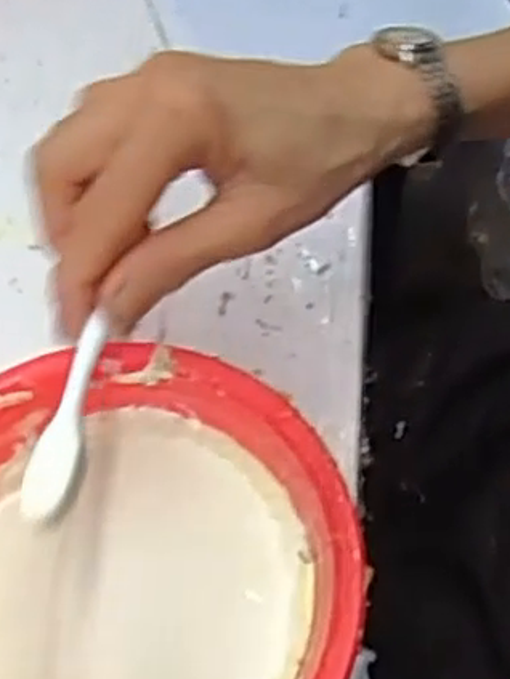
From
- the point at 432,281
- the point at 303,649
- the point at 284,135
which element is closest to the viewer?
the point at 284,135

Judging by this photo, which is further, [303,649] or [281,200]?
[303,649]

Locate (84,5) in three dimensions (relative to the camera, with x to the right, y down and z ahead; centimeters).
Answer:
(-10.0, -19.8, 59.4)

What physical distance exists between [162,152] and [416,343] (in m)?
0.294

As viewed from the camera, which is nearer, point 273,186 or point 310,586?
point 273,186

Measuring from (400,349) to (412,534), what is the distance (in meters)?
0.110

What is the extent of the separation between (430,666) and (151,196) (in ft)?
1.015

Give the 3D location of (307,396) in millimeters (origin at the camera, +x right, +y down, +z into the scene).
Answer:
(27, 28, 508)

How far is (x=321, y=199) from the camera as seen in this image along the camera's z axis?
1.167 ft

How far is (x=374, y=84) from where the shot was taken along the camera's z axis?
36.1 centimetres

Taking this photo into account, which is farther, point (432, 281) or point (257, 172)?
point (432, 281)

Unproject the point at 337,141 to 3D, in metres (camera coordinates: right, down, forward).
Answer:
(0.029, -0.070, 0.346)

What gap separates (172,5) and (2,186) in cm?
14.8

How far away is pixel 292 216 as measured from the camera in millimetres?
356

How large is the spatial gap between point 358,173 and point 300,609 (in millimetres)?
195

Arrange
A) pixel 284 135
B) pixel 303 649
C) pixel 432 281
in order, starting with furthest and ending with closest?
pixel 432 281
pixel 303 649
pixel 284 135

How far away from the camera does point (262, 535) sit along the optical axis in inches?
18.40

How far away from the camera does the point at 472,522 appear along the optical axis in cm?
52.4

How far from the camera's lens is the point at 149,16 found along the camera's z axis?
595 mm

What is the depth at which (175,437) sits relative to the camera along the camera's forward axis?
48.0 cm

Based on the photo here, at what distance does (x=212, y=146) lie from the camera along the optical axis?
1.116 ft

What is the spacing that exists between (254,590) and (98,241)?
0.612 feet

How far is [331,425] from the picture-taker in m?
0.502
